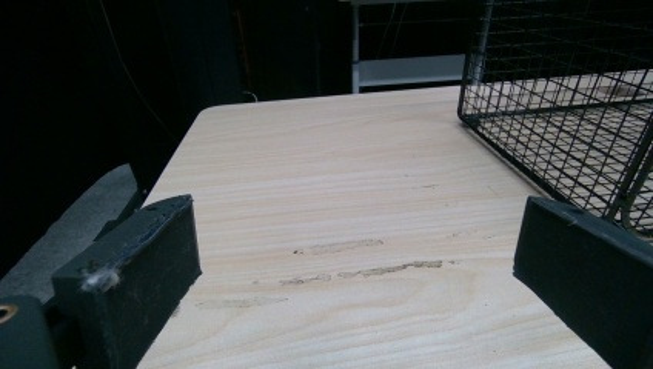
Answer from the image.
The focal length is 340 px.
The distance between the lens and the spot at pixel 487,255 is 20.3 cm.
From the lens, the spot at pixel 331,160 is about 32.1 cm away.
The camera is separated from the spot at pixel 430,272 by 19.5 cm.
